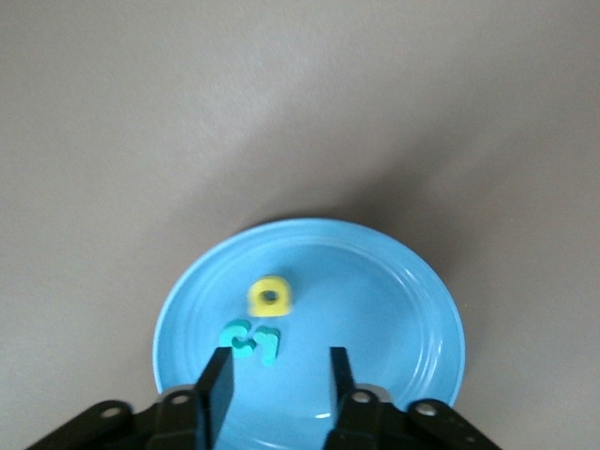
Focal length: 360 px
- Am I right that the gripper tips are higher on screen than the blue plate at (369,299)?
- No.
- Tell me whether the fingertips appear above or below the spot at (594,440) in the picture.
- Above.
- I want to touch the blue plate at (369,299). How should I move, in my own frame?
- Right by 2.1 inches, up by 0.4 inches and forward by 3.0 inches.
